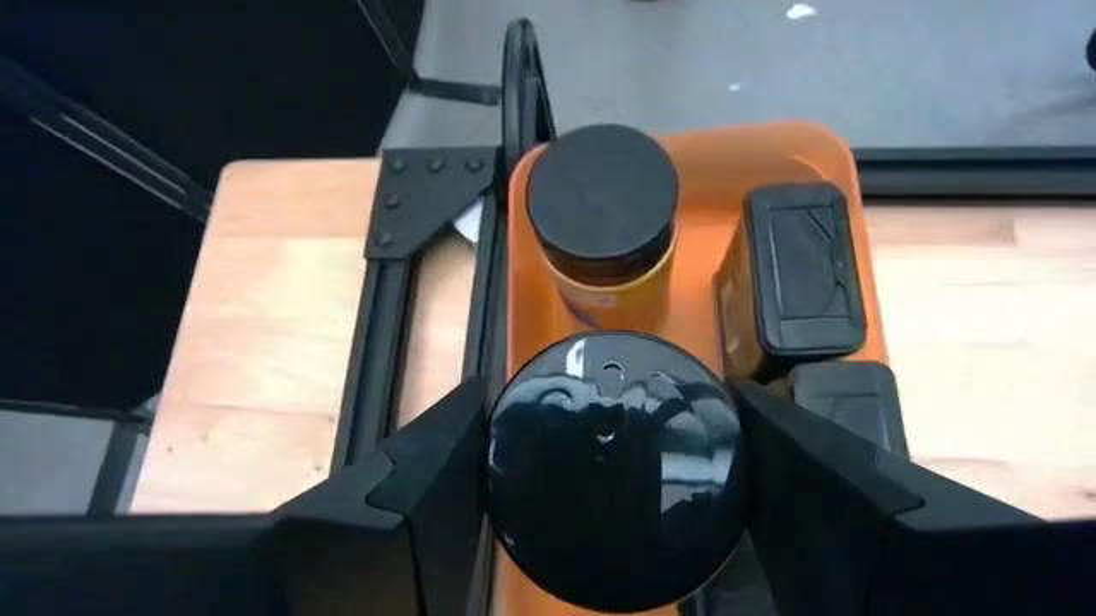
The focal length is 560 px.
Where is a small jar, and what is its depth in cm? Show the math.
Position in the image: (612, 466)
Opposite edges: (487, 472), (744, 472)
Size in pixels = 744 − 487 = 257 px
Physical size ≈ 4.0 cm
Distance from the camera = focal length × physical size ÷ size in pixels = 560 × 4.0 ÷ 257 = 8.7 cm
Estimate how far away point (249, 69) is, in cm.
86.9
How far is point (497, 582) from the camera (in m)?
0.224
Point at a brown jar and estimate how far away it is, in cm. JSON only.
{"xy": [601, 218], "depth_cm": 15.3}
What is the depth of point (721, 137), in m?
0.200
